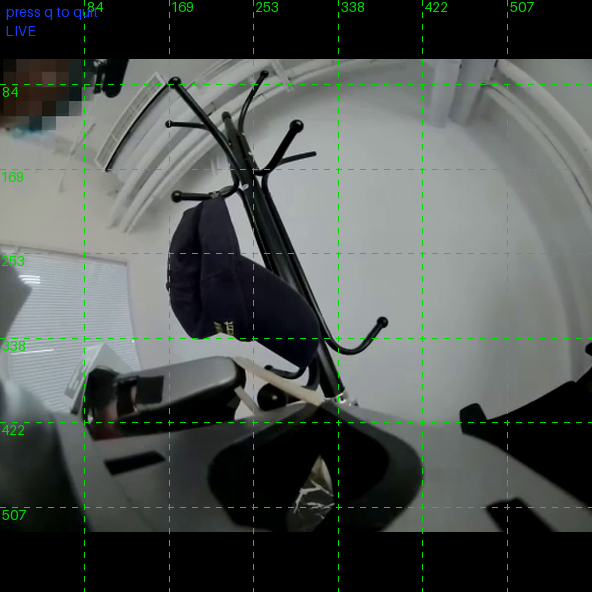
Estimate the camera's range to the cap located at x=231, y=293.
17.7 centimetres.
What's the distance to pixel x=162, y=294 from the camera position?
150.5 centimetres.
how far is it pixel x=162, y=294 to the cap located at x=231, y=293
179.3 centimetres.
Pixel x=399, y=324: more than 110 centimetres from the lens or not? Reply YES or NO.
NO.
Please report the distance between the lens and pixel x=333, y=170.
91.0 centimetres.
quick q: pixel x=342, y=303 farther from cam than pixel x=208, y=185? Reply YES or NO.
NO.
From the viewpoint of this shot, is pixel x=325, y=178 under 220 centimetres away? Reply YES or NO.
YES.
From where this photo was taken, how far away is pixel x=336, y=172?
90.0 centimetres.
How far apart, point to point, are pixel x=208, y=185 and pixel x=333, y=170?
111.3 centimetres.
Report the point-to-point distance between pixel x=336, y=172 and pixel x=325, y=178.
7.5 centimetres.
